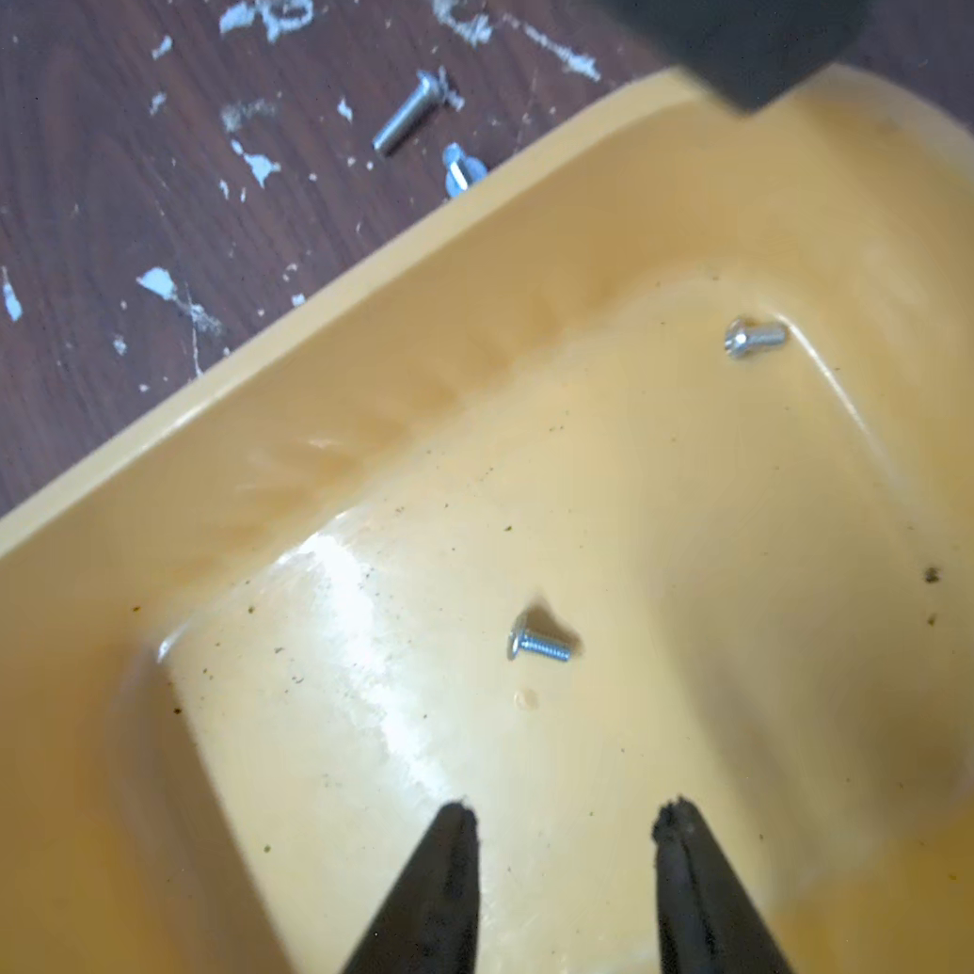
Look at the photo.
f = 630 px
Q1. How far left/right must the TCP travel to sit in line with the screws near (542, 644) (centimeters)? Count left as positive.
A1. +0.5

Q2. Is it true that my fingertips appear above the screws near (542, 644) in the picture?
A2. no

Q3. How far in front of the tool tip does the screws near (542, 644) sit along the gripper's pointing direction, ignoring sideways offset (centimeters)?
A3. 6.8

